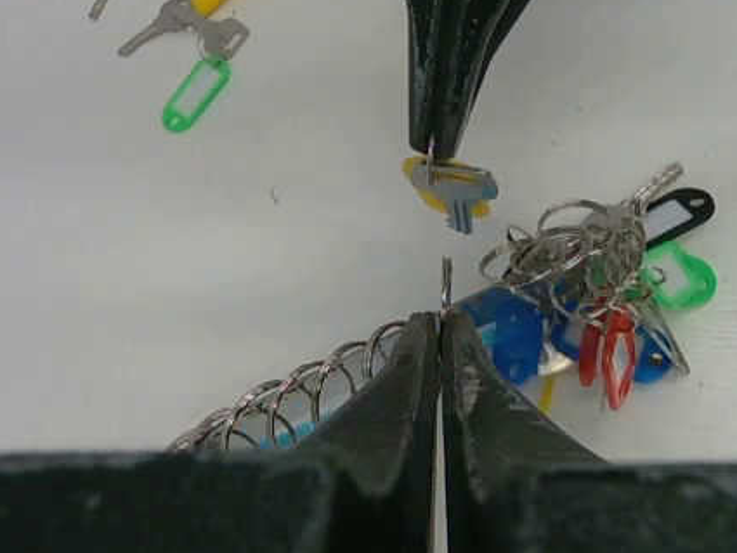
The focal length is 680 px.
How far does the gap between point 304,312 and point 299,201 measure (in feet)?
0.183

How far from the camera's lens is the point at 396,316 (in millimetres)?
292

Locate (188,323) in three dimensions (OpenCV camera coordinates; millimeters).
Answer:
(-83, 21, 329)

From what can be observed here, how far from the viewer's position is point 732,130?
264 millimetres

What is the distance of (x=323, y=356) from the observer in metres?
0.298

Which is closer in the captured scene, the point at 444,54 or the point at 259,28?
the point at 444,54

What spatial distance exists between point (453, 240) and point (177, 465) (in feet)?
0.865

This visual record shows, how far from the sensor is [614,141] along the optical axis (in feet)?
0.922

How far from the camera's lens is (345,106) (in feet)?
1.106

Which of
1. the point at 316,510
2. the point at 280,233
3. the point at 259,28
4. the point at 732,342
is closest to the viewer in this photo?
the point at 316,510

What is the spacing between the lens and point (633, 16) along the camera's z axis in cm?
29.6

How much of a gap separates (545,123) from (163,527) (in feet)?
0.945

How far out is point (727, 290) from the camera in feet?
0.808

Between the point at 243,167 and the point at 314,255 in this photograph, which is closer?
the point at 314,255

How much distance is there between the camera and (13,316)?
36.9 cm

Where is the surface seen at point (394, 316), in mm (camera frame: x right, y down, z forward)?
(12, 17, 293)

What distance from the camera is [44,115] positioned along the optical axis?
1.348 ft

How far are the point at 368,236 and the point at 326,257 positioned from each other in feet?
0.070

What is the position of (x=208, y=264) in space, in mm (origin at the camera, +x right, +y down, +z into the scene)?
(-75, -6, 336)

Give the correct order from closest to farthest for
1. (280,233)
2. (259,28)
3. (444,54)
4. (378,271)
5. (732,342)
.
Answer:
(444,54) → (732,342) → (378,271) → (280,233) → (259,28)

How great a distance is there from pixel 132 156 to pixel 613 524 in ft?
1.242

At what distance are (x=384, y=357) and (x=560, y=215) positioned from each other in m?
0.096
